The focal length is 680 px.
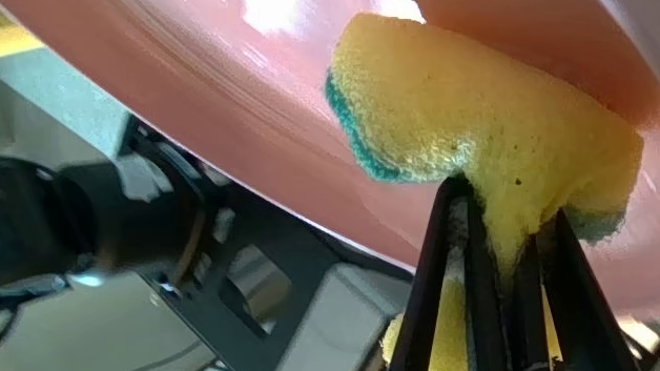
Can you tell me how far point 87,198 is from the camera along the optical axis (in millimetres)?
466

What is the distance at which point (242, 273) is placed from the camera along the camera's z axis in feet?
1.688

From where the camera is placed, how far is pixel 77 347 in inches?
62.56

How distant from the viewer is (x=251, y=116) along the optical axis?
0.802ft

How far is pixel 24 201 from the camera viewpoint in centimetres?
43.2

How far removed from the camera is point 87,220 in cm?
46.2

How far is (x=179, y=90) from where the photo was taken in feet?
0.792

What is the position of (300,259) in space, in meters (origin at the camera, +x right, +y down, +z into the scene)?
(-0.020, 0.052, 0.477)

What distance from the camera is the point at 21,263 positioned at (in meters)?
0.416

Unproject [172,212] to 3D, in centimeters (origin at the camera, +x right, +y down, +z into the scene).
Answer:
(-10.9, 2.0, 50.0)

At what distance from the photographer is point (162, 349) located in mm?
1634

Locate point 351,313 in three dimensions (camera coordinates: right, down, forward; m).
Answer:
(0.014, 0.085, 0.447)
